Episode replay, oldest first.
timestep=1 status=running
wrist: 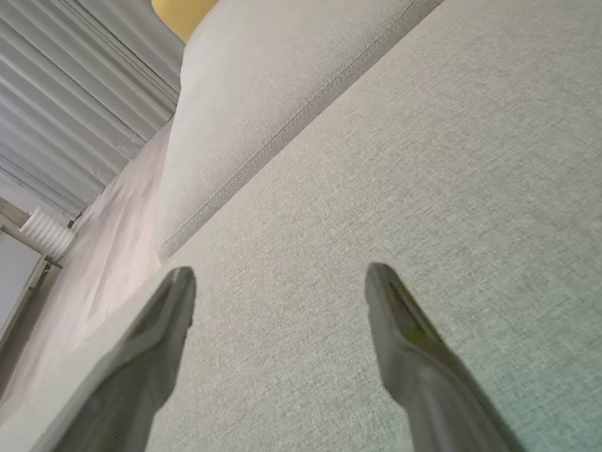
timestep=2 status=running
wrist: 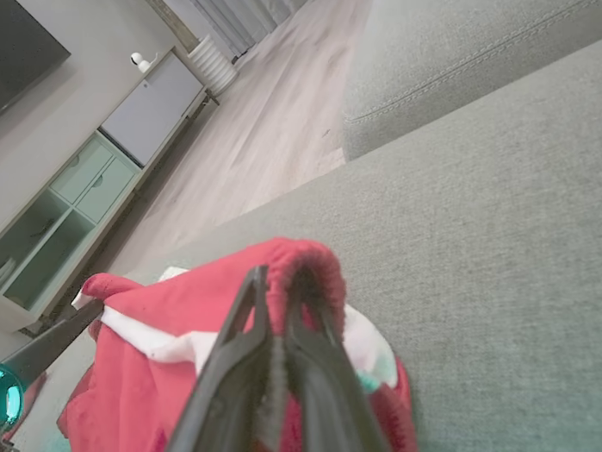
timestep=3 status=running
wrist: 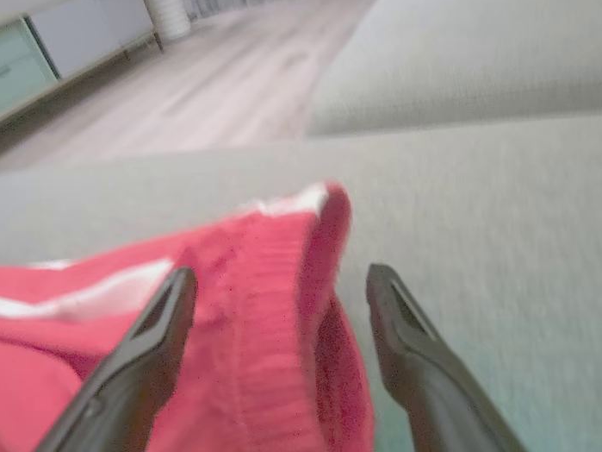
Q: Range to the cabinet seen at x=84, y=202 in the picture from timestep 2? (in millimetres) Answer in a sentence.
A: Its depth is about 2100 mm.
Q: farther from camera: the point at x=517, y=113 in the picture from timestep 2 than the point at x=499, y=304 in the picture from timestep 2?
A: yes
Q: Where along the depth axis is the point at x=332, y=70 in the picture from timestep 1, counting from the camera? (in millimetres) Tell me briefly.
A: Approximately 555 mm.
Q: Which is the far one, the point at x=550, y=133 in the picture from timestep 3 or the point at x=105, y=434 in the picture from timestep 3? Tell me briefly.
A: the point at x=550, y=133 in the picture from timestep 3
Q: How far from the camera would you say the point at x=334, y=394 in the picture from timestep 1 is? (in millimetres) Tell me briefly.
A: Roughly 178 mm from the viewpoint.
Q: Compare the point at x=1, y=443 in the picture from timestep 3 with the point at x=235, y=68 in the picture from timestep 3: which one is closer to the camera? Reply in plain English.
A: Should be the point at x=1, y=443 in the picture from timestep 3.
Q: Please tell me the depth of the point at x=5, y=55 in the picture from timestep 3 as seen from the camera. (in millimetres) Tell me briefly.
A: Roughly 1890 mm.
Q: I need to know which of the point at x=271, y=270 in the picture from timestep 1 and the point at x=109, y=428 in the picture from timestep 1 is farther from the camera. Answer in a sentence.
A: The more distant is the point at x=271, y=270 in the picture from timestep 1.
